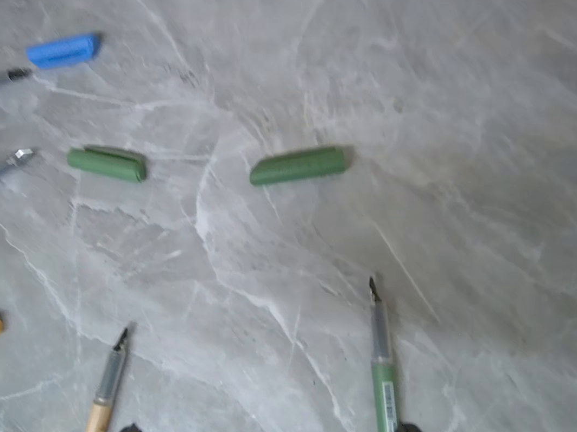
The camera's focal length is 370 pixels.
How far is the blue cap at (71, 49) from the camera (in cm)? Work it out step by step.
Physical span ≈ 5.9 cm
Opposite edges: (28, 59), (99, 44)
Span in the image = √((99 - 28)² + (59 - 44)²) = 73 px
Depth = focal length · physical span / span in the image = 370 · 5.9 / 73 = 29.9 cm
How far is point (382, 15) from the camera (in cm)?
23.9
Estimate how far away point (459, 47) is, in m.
0.22
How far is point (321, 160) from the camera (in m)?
0.22
